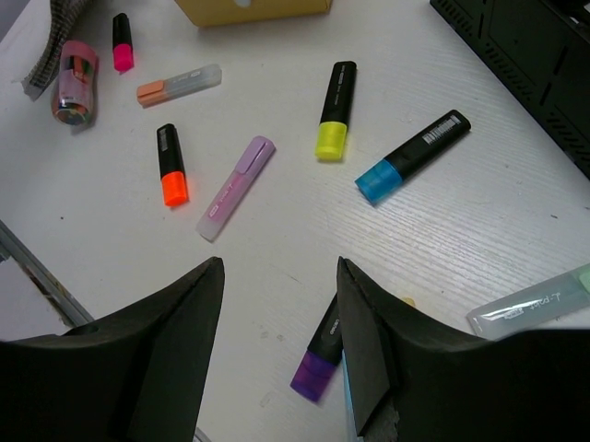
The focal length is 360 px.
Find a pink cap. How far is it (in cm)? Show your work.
Position in the image: (122, 52)
Opposite edges: (121, 44), (124, 71)
Size in pixels = √((124 − 121)² + (71 − 44)²) = 27 px
Physical size ≈ 3.7 cm
Depth = focal length × physical size / size in pixels = 360 × 3.7 / 27 = 49.3 cm
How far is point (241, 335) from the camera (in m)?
0.33
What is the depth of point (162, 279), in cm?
37.7
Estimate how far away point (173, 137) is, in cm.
41.7
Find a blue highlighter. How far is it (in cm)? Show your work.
Position in the image: (430, 143)
Opposite edges: (363, 194), (463, 117)
Size in pixels = √((463 − 363)² + (194 − 117)²) = 126 px
Physical size ≈ 10.4 cm
Depth = focal length × physical size / size in pixels = 360 × 10.4 / 126 = 29.7 cm
